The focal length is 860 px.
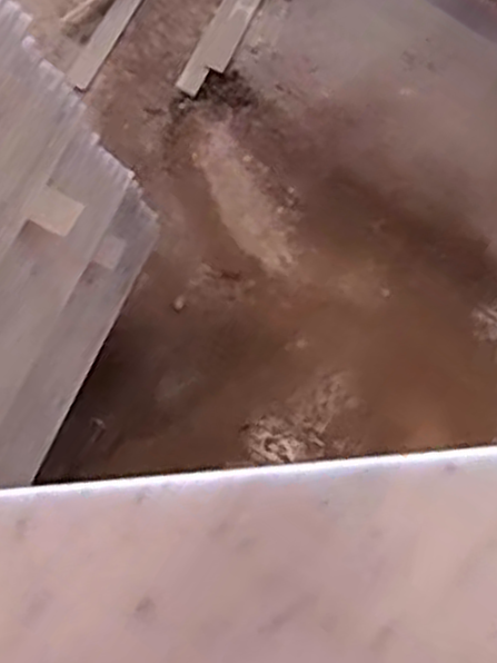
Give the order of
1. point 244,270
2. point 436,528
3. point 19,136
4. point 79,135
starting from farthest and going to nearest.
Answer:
point 244,270, point 79,135, point 19,136, point 436,528

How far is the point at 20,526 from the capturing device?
21.13 inches

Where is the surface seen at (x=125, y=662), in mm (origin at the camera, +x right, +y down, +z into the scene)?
(-69, 182, 523)

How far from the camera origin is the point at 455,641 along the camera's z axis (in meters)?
0.48

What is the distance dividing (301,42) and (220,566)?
1171 mm

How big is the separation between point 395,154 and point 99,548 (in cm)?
113.2

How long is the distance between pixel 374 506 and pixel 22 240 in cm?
51.3

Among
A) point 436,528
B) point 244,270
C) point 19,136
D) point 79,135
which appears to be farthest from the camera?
point 244,270

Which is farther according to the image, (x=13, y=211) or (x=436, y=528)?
(x=13, y=211)

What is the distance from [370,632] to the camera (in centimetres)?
48.9

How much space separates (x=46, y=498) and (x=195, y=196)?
94.1cm

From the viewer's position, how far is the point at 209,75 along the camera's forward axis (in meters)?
1.46

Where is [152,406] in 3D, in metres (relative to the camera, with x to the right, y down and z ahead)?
(-0.146, 0.110, 1.365)

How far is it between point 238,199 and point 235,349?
246 mm

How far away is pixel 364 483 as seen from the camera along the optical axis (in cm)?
48.9

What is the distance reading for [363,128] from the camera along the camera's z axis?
150.7 cm

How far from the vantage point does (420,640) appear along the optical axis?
48.3 cm

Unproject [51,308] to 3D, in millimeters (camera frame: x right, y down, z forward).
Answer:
(-219, -29, 977)

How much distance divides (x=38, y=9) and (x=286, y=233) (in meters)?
0.60

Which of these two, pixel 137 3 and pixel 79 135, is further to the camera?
pixel 137 3

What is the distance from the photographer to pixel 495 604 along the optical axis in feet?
1.55

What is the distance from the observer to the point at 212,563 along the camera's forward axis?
0.51 meters

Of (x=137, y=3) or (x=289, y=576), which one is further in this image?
(x=137, y=3)
